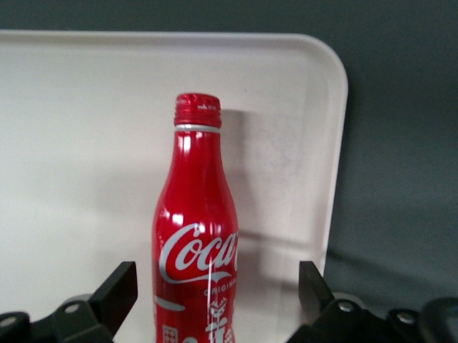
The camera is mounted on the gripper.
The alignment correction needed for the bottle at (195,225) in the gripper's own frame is 0.9 centimetres to the left and 2.7 centimetres up.
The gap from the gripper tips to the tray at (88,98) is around 17.0 centimetres.
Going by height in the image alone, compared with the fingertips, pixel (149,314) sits lower.
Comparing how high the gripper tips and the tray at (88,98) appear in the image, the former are lower.
